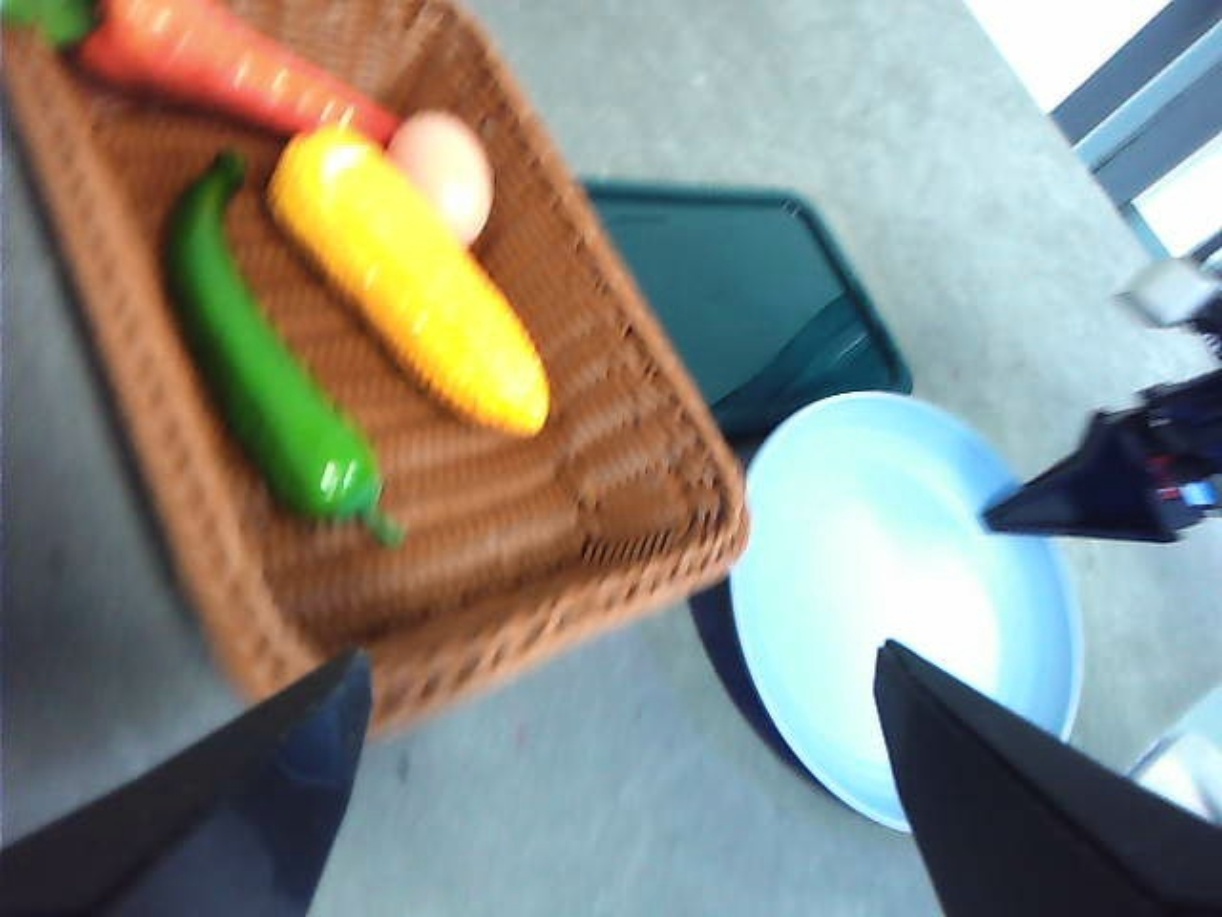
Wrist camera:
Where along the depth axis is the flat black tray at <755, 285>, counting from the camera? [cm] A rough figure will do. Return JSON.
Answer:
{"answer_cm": 52}
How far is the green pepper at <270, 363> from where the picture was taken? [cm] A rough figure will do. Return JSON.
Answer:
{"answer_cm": 29}
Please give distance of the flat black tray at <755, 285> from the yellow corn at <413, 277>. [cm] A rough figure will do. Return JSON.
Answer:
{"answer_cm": 26}
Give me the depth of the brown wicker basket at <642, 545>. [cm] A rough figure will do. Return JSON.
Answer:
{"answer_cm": 34}
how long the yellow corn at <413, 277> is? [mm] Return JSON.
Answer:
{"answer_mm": 139}
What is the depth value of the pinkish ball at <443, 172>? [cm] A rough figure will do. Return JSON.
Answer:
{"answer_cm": 36}
